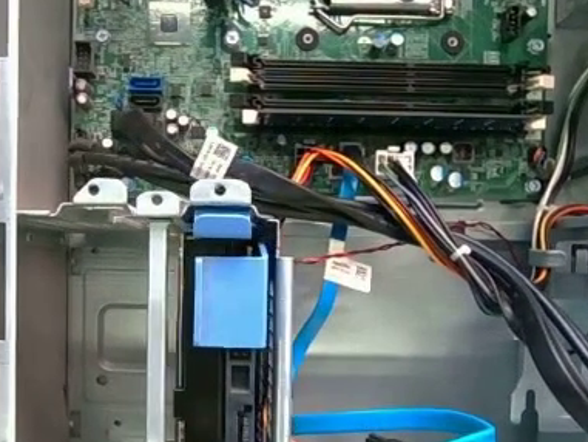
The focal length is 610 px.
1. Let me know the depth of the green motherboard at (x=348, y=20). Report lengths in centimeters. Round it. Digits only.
33
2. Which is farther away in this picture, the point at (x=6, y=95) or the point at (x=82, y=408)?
point at (x=82, y=408)
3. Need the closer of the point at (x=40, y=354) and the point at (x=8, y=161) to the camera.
point at (x=8, y=161)
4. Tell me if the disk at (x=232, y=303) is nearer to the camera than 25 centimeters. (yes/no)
yes
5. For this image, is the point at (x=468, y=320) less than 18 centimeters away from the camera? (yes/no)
no
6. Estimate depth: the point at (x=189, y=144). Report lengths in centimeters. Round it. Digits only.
31
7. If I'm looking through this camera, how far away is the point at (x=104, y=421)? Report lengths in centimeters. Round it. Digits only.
31
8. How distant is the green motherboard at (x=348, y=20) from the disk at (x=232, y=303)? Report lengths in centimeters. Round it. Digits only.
20
